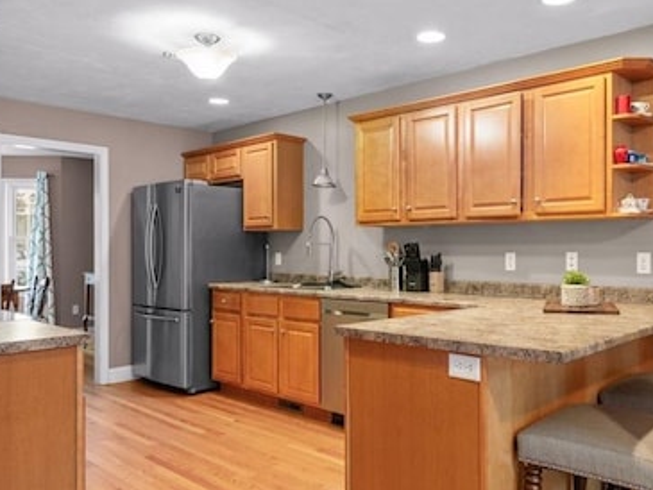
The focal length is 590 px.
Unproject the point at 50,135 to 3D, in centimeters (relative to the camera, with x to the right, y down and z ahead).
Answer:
(-230, -93, 522)

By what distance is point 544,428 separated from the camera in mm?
1868

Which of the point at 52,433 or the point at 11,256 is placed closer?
the point at 52,433

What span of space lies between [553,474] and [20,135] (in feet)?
15.6

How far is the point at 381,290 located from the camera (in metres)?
4.39

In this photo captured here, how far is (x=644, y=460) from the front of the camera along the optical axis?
165cm

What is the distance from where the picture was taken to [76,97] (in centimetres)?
493

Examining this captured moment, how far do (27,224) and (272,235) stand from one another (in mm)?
4296

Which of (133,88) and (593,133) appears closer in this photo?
(593,133)

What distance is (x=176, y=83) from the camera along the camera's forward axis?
177 inches

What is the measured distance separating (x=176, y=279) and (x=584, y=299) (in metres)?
3.43

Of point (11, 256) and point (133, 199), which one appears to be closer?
point (133, 199)

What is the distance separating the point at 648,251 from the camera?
3.16 m

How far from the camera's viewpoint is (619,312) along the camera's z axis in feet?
8.96

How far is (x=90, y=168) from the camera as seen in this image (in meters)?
7.58

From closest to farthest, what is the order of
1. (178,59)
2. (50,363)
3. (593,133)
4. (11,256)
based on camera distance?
1. (50,363)
2. (593,133)
3. (178,59)
4. (11,256)

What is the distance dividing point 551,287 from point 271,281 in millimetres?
2702

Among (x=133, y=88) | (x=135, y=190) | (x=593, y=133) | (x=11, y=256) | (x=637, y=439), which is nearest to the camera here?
(x=637, y=439)

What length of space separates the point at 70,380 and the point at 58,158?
6.12m

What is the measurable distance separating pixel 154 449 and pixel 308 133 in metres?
2.84

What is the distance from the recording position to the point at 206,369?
16.9 feet

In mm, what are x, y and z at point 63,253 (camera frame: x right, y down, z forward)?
(-3204, 100, 7595)

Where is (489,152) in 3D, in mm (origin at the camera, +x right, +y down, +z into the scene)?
(993, -559, 3543)
